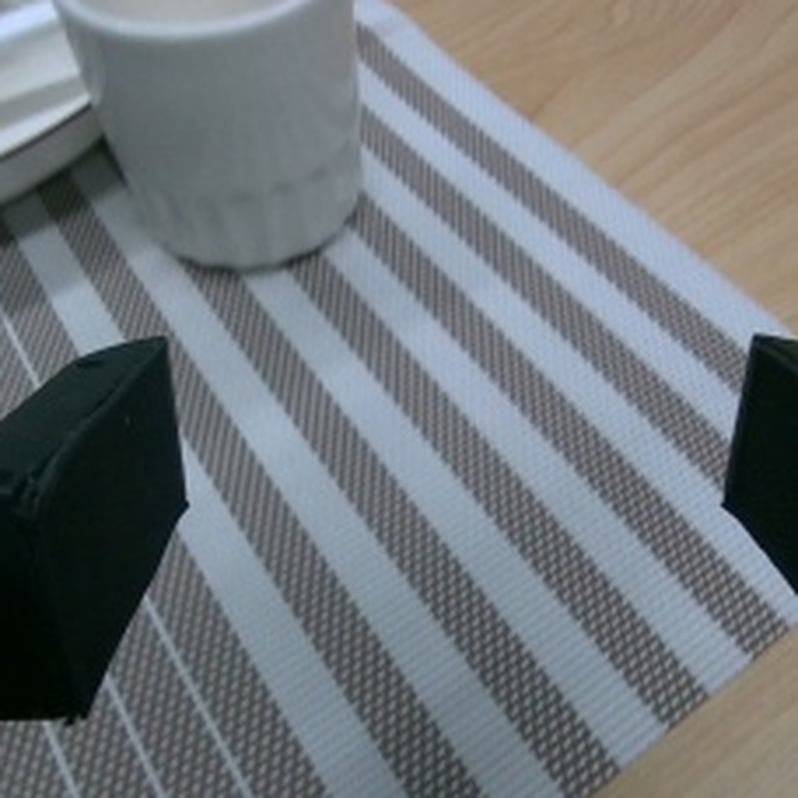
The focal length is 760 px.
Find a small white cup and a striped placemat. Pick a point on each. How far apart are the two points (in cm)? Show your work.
Small white cup: at (218, 71), depth ≈ 15.3 cm
Striped placemat: at (467, 589), depth ≈ 15.5 cm
Difference across the image ≈ 11.7 cm
Depth difference = 15.5 − 15.3 = 0.2 cm
Total distance = √(difference across the image² + depth difference²) = √(11.7² + 0.2²) = 11.7 cm
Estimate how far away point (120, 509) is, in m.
0.086
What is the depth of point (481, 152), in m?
0.231
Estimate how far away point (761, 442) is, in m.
0.100
